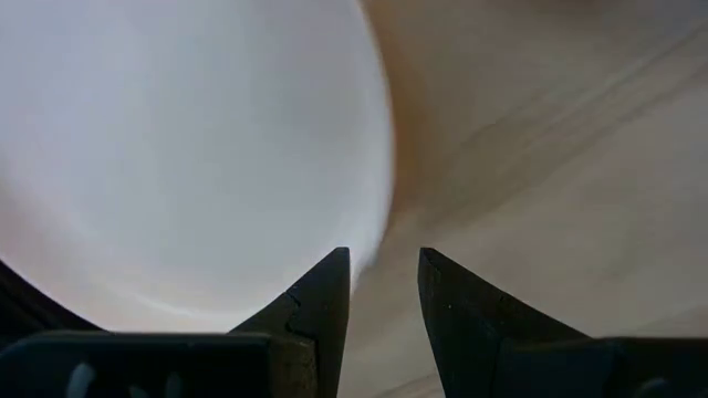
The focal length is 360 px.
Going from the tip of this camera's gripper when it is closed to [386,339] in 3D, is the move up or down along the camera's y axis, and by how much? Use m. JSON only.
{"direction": "down", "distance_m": 0.039}

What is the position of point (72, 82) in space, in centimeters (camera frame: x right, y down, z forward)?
(-10.2, -4.3, 12.7)

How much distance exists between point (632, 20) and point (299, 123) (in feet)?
0.297

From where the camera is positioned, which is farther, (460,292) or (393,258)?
(393,258)

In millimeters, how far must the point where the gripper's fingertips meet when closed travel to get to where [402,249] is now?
19

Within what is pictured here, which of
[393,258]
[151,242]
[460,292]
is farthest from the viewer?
[151,242]

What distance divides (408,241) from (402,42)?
0.064 meters

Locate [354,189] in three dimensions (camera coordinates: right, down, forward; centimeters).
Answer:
(-0.1, -0.4, 12.1)

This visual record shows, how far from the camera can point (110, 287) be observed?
164 mm

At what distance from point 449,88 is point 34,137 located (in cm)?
16.2

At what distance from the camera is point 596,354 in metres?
0.040

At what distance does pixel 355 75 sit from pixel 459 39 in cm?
3.0

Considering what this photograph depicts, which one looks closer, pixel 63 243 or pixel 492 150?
pixel 492 150

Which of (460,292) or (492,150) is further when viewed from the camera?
(492,150)

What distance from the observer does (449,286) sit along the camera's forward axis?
0.079m

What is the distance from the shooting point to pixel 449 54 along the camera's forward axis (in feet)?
0.315

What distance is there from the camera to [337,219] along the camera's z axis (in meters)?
0.127

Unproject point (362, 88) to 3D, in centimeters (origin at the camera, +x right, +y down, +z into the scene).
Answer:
(0.2, -3.3, 10.5)

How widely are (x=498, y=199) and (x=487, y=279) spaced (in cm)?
3.1

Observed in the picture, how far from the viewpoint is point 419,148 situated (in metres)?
0.110

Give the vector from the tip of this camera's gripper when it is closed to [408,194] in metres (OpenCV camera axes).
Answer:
(0.007, -0.022, 0.008)

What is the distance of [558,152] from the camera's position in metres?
0.101

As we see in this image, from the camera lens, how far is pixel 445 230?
4.74 inches

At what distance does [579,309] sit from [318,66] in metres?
0.118

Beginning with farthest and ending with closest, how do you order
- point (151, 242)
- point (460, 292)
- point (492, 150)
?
1. point (151, 242)
2. point (492, 150)
3. point (460, 292)

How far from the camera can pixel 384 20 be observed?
0.315ft

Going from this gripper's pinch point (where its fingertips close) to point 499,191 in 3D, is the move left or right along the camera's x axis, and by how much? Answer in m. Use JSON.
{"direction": "right", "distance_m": 0.034}
